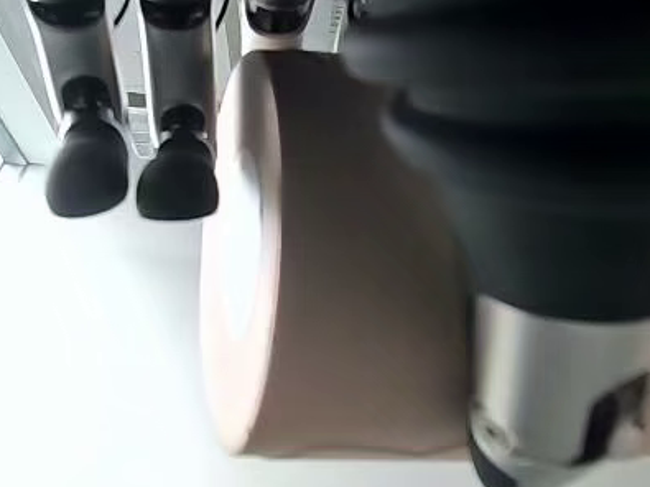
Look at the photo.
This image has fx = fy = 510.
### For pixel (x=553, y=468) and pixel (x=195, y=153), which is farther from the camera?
pixel (x=195, y=153)

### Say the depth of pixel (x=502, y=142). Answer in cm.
approx. 6.1 centimeters

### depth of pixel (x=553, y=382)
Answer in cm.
approx. 8.4 centimeters

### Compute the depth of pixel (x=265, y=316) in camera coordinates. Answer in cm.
approx. 9.8 centimeters

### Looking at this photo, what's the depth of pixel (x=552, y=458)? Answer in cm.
approx. 9.3 centimeters

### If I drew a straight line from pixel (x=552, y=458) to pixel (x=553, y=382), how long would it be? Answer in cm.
approx. 1.8 centimeters

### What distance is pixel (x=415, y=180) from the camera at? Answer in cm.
approx. 9.7 centimeters

